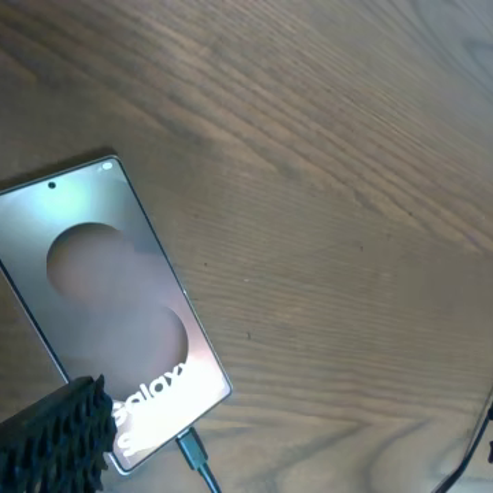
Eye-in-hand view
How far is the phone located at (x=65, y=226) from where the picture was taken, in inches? 9.1 in
